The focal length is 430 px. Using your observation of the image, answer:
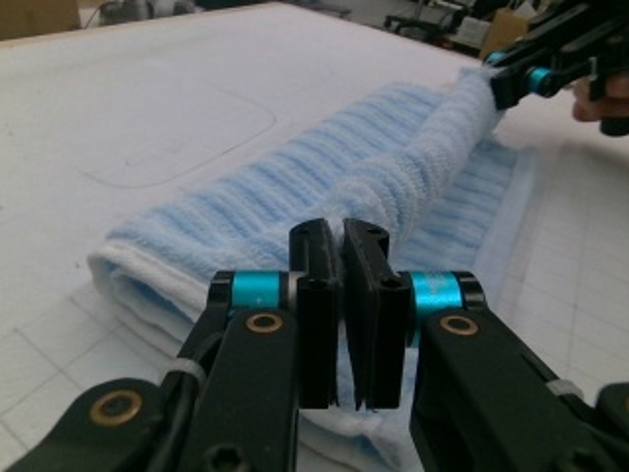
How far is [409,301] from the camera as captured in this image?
77mm

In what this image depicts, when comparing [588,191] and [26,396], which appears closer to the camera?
[26,396]

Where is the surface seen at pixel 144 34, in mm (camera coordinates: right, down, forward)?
(-169, -200, 413)

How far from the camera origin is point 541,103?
1.468 ft

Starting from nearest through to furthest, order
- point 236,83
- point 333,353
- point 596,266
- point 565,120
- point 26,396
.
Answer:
point 333,353 < point 26,396 < point 596,266 < point 236,83 < point 565,120

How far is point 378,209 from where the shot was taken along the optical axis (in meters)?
0.172

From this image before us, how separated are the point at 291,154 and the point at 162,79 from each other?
183mm

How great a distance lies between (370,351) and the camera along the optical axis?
0.078 metres

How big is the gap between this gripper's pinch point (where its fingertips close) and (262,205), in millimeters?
76

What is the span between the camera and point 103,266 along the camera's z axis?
13.6cm

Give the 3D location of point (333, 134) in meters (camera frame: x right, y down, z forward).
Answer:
(0.010, -0.056, 0.239)

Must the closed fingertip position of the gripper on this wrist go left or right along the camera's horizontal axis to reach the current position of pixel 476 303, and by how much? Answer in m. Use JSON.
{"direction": "right", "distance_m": 0.026}

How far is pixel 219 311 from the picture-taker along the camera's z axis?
3.08 inches

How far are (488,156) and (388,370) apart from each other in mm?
268

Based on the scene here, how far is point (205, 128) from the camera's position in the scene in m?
0.278

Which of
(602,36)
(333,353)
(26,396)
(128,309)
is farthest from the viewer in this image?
(602,36)

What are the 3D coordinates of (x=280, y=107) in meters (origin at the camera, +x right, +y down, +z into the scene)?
(-0.027, -0.099, 0.328)

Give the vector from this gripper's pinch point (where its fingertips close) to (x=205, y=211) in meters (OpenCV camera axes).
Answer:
(-0.048, -0.017, 0.058)

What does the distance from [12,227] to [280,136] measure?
0.166 metres

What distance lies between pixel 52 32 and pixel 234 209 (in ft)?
8.231

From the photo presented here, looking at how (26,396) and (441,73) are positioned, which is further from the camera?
(441,73)

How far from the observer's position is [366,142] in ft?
0.800

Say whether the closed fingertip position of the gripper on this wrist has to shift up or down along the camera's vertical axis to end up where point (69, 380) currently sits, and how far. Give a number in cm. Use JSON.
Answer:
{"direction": "down", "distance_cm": 3.8}

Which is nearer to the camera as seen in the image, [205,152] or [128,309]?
[128,309]

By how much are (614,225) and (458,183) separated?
0.099 m

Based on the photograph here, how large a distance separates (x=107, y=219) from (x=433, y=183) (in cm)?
15.3

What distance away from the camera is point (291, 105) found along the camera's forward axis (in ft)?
1.096
